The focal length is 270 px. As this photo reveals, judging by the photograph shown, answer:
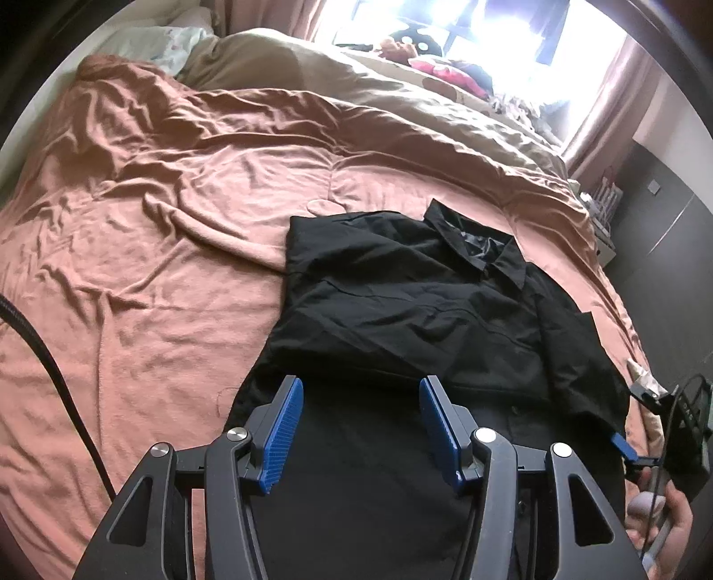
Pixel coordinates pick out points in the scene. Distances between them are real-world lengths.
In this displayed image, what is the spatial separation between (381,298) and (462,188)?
17.12 inches

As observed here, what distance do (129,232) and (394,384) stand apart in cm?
34.6

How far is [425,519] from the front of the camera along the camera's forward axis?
0.150 meters

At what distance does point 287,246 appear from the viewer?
0.282 m

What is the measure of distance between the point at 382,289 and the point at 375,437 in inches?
5.65

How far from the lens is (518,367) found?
10.22 inches

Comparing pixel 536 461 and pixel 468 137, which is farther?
pixel 468 137

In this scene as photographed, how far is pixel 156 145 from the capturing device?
346mm

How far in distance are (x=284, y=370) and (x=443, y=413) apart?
13.6cm

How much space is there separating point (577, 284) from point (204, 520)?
0.730 meters

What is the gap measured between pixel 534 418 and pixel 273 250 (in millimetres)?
329

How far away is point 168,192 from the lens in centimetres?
29.6

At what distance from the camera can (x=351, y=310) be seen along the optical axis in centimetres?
23.3

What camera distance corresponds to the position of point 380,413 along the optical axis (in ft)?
0.651

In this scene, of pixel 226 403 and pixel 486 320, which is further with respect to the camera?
pixel 486 320

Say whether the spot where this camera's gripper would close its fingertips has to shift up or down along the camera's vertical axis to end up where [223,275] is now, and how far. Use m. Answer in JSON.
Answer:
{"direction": "up", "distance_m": 0.066}

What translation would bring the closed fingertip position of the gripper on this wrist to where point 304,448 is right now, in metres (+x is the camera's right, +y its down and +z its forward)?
(-0.036, 0.061, 0.037)

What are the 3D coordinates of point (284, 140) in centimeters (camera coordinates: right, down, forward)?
(-13.9, -32.0, 44.6)

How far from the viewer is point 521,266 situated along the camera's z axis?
387mm

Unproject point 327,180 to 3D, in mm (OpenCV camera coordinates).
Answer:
(-48, -204, 411)

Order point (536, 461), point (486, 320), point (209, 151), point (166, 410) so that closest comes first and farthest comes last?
point (536, 461) < point (166, 410) < point (486, 320) < point (209, 151)

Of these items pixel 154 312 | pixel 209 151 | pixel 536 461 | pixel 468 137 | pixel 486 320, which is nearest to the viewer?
pixel 536 461

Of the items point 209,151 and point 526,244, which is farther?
point 526,244

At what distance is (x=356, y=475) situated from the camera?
0.538 feet

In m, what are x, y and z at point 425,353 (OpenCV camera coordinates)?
(0.057, 0.039, 0.223)

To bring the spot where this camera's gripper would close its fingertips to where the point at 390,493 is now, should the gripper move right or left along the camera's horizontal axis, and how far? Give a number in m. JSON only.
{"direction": "right", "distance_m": 0.024}

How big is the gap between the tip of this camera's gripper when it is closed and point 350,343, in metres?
0.078
